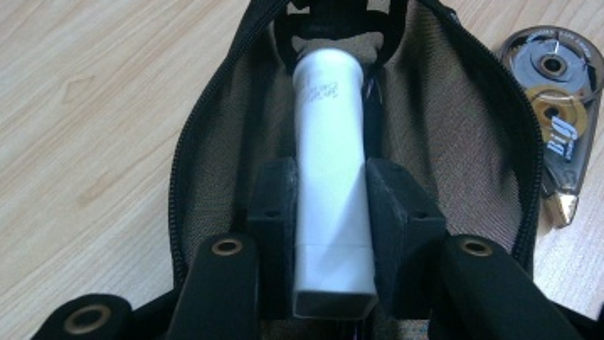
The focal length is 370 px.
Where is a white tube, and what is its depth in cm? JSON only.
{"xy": [333, 271], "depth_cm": 8.9}
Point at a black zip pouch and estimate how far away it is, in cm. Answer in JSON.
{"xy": [389, 32], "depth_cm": 16.8}
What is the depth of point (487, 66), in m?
0.103
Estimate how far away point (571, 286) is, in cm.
14.7
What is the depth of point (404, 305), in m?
0.080
